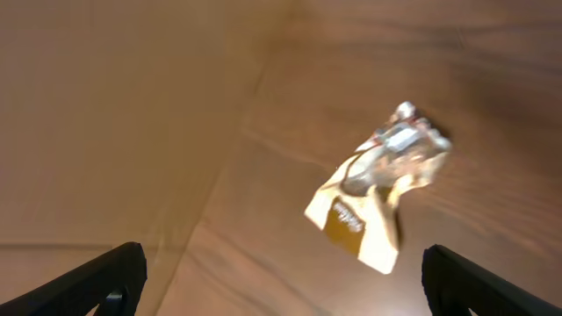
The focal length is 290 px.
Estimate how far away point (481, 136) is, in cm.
37.7
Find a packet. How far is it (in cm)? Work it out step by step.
Location: (392, 165)
Endpoints: (340, 246), (441, 136)
Apparent size = sqrt((441 - 340)^2 + (246 - 136)^2) = 149 px
Real size ≈ 20.4 cm
Depth = focal length * real size / apparent size = 290 * 20.4 / 149 = 39.7 cm
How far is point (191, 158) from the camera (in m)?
0.521
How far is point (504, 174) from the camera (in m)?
0.355
